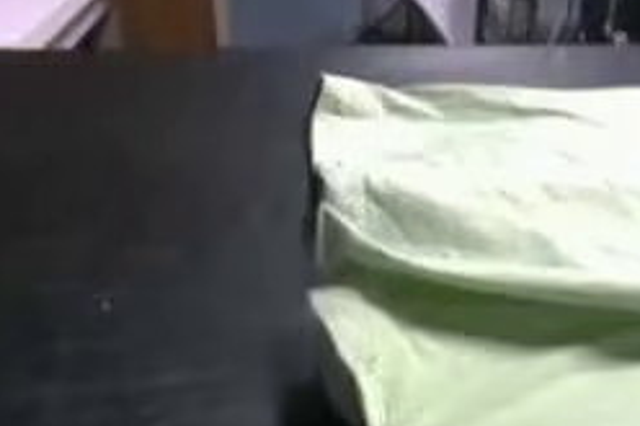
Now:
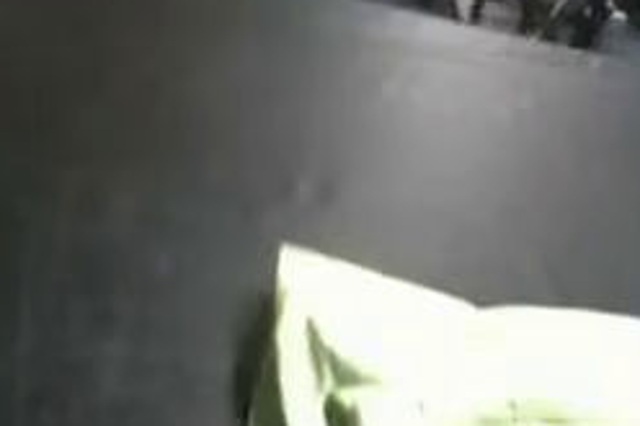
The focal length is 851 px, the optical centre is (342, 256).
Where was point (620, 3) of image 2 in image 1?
[619, 26]
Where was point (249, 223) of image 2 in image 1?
[203, 258]
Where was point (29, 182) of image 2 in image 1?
out of view
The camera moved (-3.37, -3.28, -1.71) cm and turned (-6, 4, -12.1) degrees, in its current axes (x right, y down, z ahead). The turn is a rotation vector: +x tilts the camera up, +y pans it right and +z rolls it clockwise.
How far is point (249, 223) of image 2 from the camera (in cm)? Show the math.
Match in image 1: (203, 258)
Lens distortion: small
Corrected for the turn = (203, 258) rotated by (6, -4, 12.1) degrees = (153, 132)
Shift in x = 153 - 249 = -96 px
Pixels from centre = 153 - 342 = -189 px
Depth = (focal length * move right - pixels from centre * move ahead) / shift = (851 * (-3.37) - (-189) * (-1.71)) / (-96) = (-2867.87 - 323.19) / (-96) = -3191.06 / (-96) = 33.2 cm
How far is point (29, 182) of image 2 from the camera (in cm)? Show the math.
Match in image 1: out of view, so can't triangulate
Depth ≈ 32.3 cm
